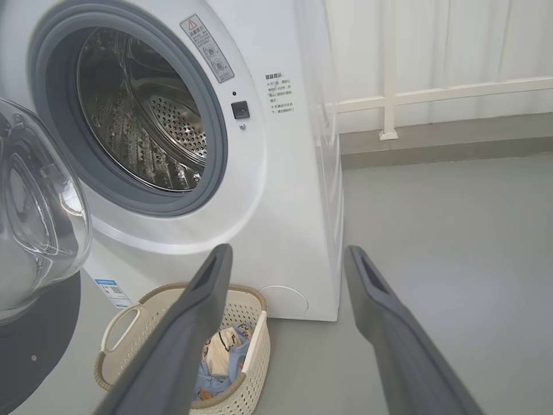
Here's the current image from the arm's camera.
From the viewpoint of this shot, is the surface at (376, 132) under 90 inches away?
Yes
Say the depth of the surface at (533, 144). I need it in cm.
95.6 centimetres.
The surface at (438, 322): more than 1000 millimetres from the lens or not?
No
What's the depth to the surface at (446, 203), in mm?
Roughly 833 millimetres from the viewpoint.
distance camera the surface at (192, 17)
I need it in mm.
Somewhere near 317 millimetres.
